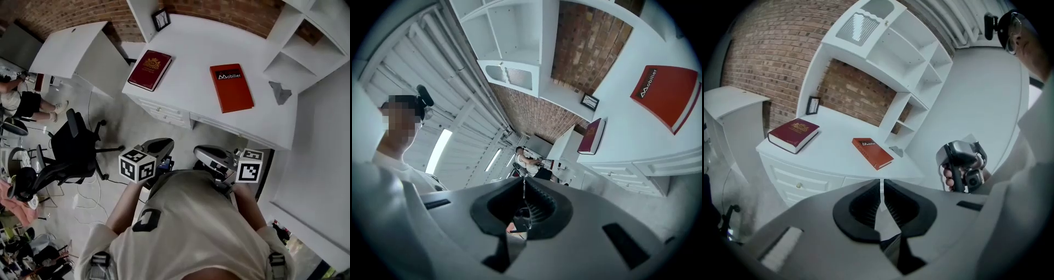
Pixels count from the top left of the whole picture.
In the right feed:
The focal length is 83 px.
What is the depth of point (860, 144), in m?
0.497
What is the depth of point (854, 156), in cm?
42.3
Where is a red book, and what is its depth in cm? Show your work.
Position in the image: (873, 153)
Edge pixels: (854, 137), (886, 165)
Apparent size = √((886 − 854)² + (165 − 137)²) = 43 px
Real size ≈ 26.1 cm
Distance = focal length × real size / apparent size = 83 × 26.1 / 43 = 50.4 cm
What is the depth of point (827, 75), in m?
0.565
